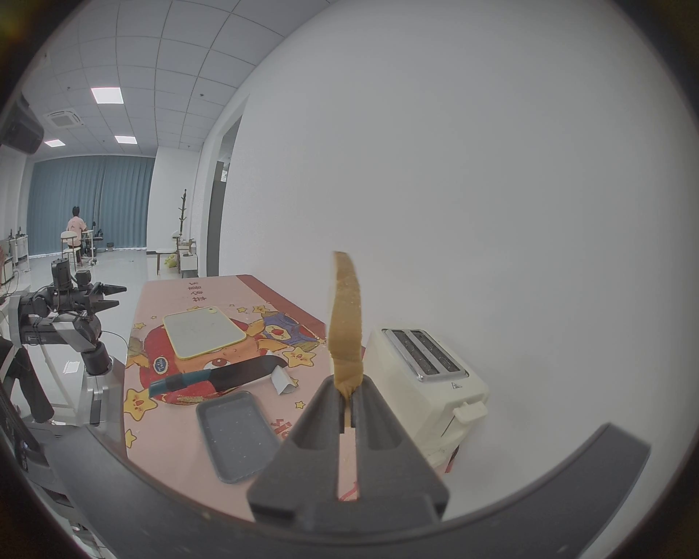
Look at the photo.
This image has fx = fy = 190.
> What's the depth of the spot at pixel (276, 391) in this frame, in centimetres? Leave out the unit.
33.5
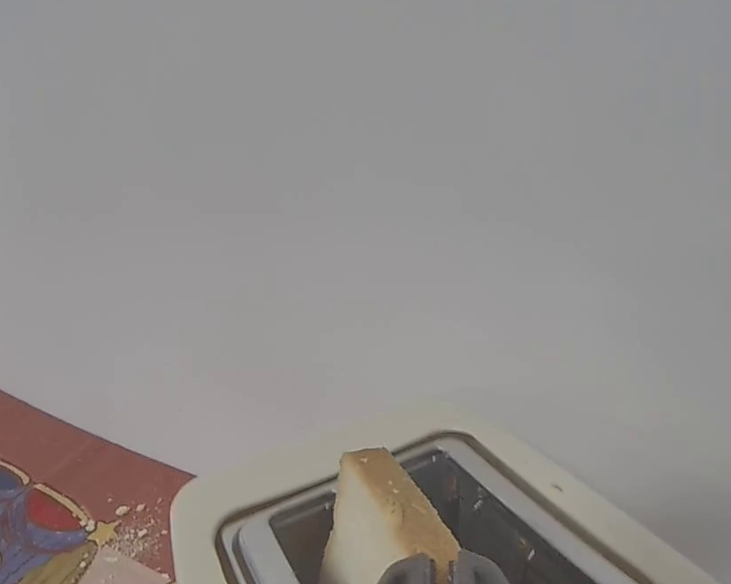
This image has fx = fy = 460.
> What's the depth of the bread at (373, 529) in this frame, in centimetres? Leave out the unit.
9.9
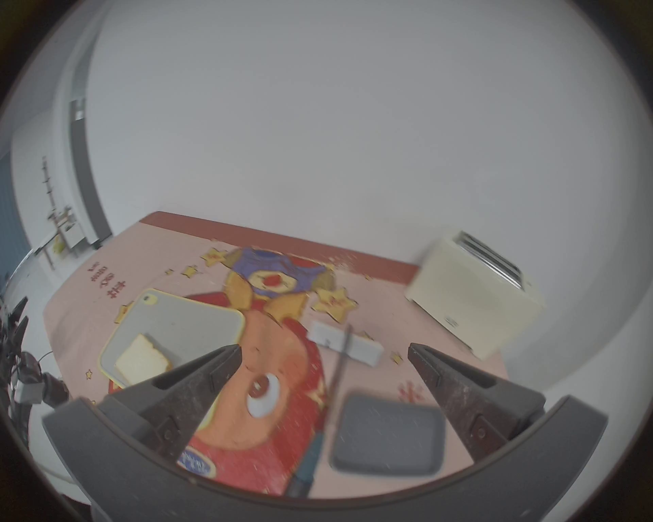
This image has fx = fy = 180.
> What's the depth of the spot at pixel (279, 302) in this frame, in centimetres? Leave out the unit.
31.8
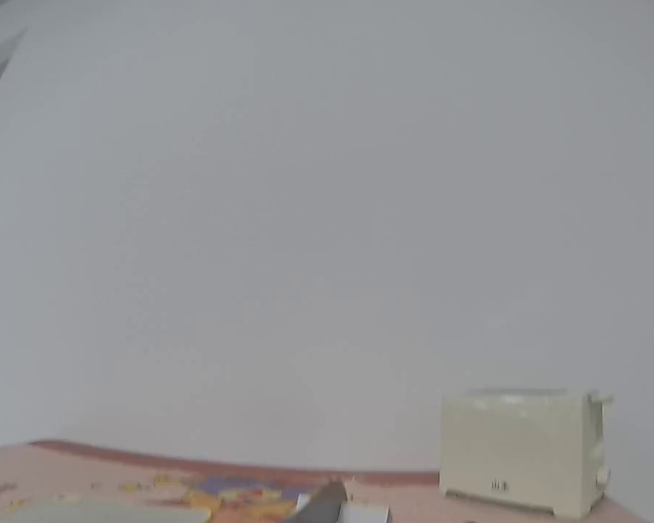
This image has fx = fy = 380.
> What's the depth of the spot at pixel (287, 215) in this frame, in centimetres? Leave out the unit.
82.5
